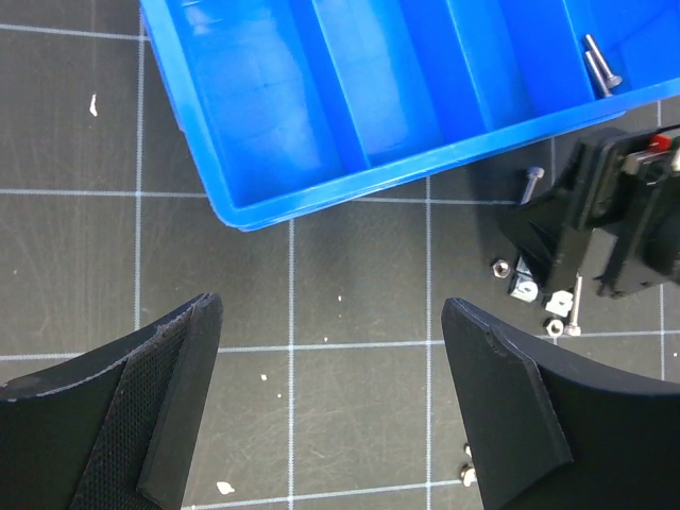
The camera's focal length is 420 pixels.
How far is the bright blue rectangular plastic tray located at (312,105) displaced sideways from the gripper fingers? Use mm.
Left by 15 millimeters.
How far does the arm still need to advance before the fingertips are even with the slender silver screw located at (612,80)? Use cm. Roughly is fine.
Approximately 24 centimeters.
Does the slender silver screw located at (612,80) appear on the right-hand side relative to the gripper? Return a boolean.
True
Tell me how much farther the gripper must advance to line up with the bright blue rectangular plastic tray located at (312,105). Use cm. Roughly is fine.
Approximately 20 centimeters.
